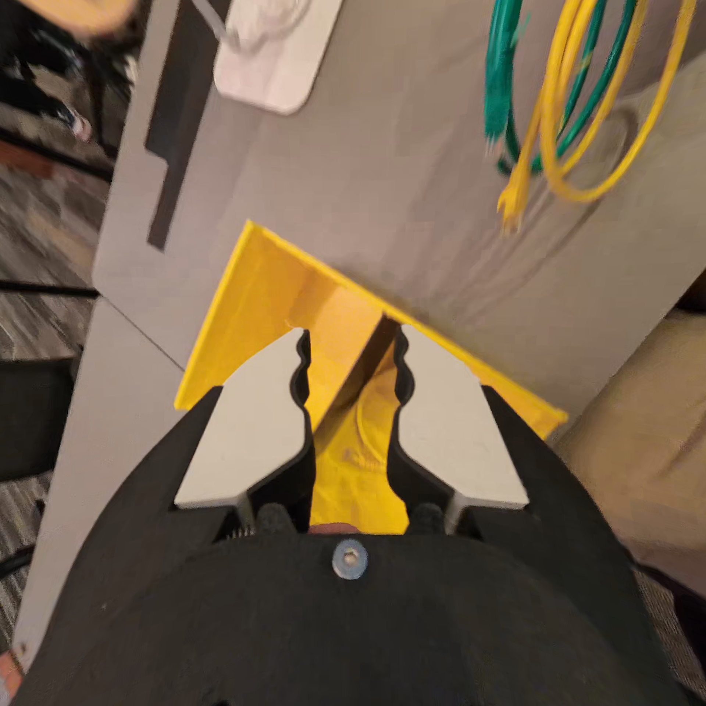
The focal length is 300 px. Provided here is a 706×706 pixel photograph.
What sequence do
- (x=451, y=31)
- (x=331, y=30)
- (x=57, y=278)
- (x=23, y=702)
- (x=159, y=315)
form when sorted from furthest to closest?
(x=57, y=278), (x=159, y=315), (x=331, y=30), (x=451, y=31), (x=23, y=702)

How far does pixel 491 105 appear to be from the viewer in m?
0.151

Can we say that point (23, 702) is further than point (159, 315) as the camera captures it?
No

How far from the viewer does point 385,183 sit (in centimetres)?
31.0

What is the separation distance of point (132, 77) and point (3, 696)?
217.1 cm

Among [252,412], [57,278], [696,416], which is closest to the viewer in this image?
[252,412]

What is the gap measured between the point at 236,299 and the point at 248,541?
0.901 feet

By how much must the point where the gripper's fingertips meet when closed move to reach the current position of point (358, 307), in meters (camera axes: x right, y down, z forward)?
(0.006, -0.040, 0.187)

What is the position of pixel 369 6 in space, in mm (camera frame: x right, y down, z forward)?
(17, -359, 306)

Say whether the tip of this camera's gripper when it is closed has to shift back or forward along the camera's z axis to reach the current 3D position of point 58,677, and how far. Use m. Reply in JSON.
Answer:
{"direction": "back", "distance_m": 0.102}

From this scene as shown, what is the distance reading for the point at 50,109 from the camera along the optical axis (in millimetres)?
1679

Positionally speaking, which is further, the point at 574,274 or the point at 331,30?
the point at 331,30

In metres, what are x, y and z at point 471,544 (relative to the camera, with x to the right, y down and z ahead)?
(0.020, 0.033, 0.051)

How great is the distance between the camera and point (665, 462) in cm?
22.6

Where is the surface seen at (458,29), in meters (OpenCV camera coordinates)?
(0.097, -0.297, 0.272)

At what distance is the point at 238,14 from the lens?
1.219 feet

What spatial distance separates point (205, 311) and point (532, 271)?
16.45 inches

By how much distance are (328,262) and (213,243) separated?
0.639ft

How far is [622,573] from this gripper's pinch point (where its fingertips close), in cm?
11.3

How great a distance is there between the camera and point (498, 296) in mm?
271

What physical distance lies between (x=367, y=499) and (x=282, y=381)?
0.277 metres

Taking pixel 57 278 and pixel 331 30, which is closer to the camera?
pixel 331 30

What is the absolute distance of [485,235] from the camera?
27.3 cm

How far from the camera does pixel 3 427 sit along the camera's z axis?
2.677 feet

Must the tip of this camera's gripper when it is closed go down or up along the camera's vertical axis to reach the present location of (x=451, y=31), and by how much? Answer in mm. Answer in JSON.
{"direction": "up", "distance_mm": 287}

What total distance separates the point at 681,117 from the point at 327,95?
0.314 meters

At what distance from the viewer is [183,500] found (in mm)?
61
